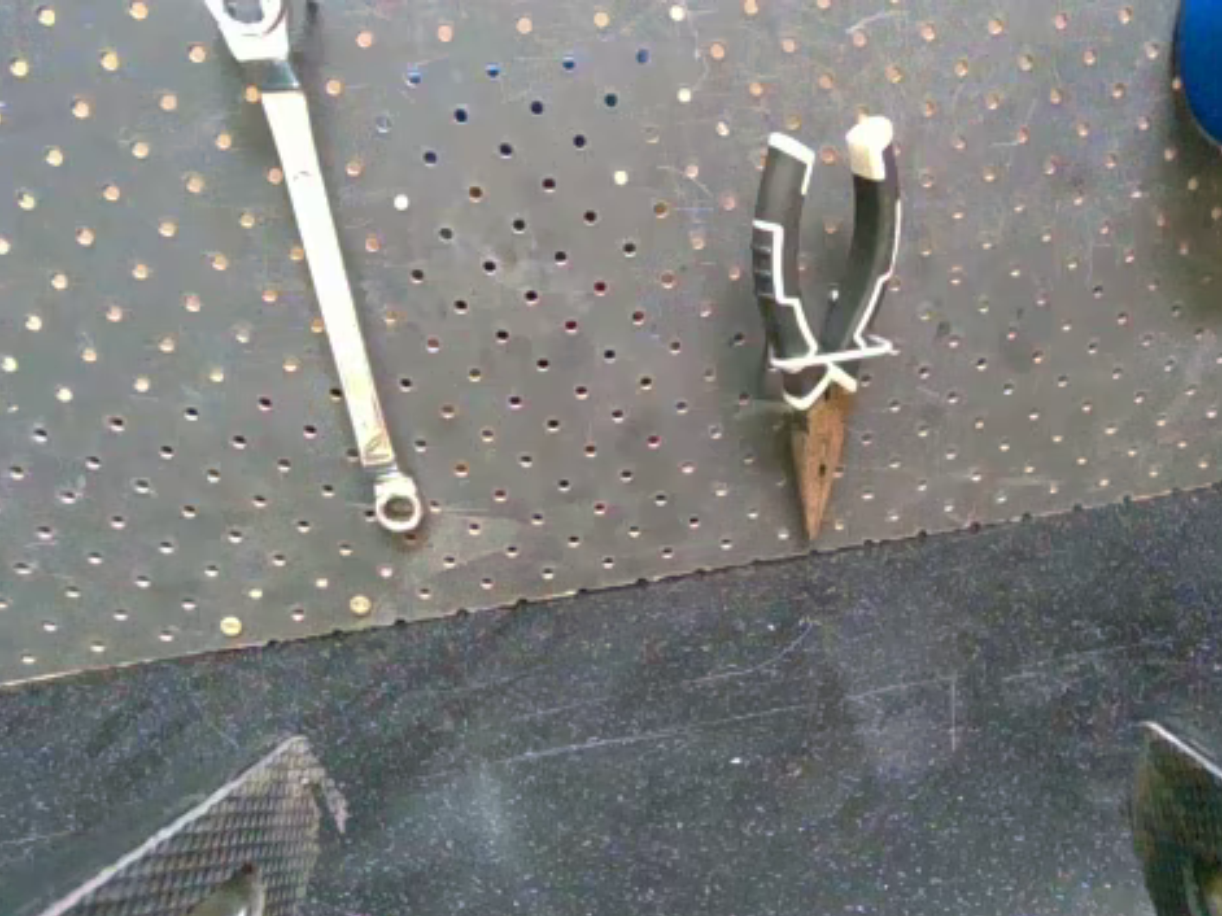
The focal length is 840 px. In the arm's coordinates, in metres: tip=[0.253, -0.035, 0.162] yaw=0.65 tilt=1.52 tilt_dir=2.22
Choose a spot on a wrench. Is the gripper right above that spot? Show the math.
Wrench: at (333, 258)
Going straight down, the gripper lands: below the picture
Gap right in the picture ~ -0.140 m
Gap up in the picture ~ 0.214 m
Picture right, in the arm's axes = (cos(yaw), sin(yaw)) = (cos(0.65), sin(0.65)) = (0.796, 0.605)
Picture up, in the arm's axes = (-sin(yaw), cos(yaw)) = (-0.605, 0.796)
Move = gap right * picture right + gap up * picture up = -0.140 * (0.796, 0.605) + 0.214 * (-0.605, 0.796) = (-0.241, 0.086) m
New position = tip + move = (0.253, -0.035) + (-0.241, 0.086) = (0.012, 0.051) m
Distance to move = sqrt((-0.241)**2 + 0.086**2) = 0.256 m
Lined up (within 0.02 m)? 0.256 >= 0.02, so no
